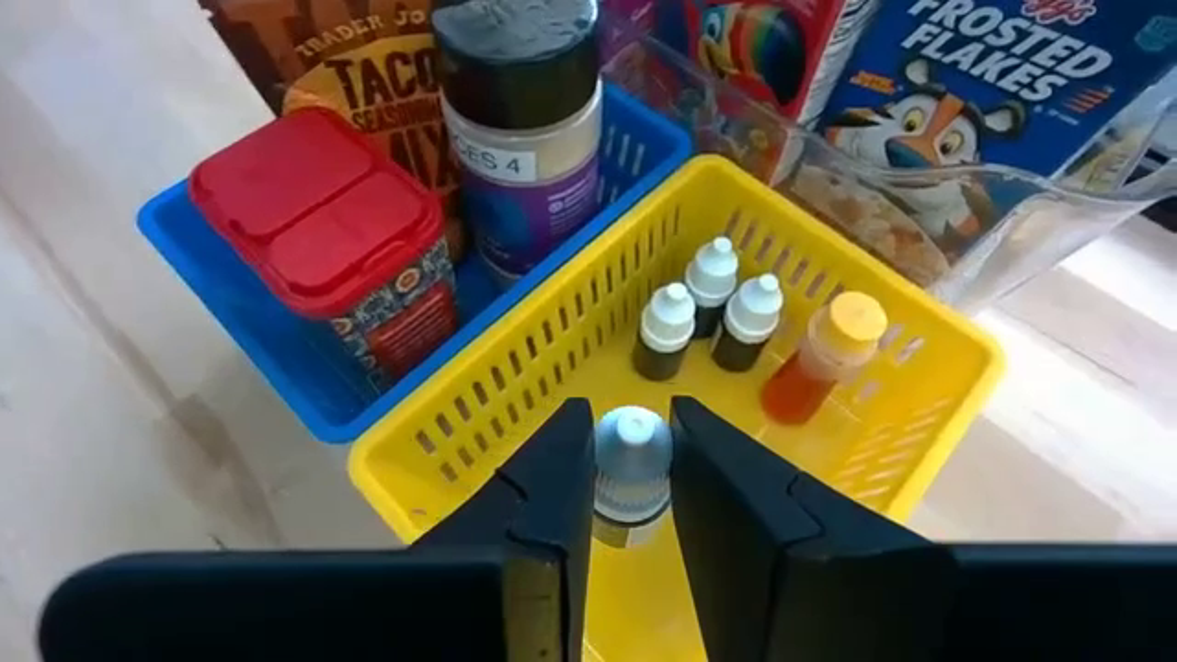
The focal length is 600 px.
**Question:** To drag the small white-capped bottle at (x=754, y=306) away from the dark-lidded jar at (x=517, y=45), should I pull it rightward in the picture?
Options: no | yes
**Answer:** yes

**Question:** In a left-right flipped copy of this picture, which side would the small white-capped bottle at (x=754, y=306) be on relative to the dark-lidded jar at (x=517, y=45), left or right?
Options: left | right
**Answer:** left

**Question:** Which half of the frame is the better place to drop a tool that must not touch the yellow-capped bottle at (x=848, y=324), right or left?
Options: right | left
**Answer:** left

